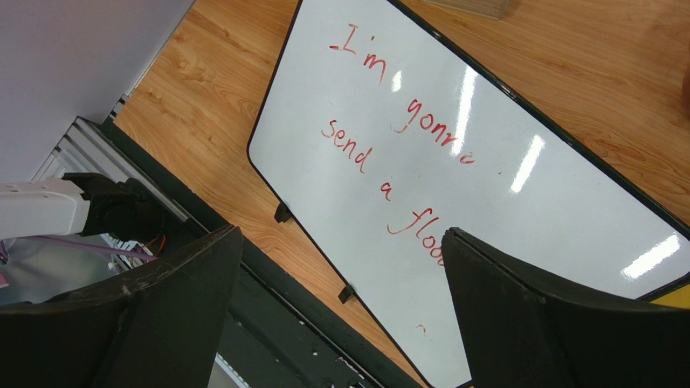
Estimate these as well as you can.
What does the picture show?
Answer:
A whiteboard with red handwriting lies on a wood-grain surface, seen between two dark gripper fingers, with metal framing and part of a white and black device at the left.
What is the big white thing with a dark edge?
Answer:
It is a whiteboard.
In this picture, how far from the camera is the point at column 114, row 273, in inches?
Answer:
23.5 inches.
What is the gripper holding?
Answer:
The gripper doesn't appear to be holding anything; its fingers are open.
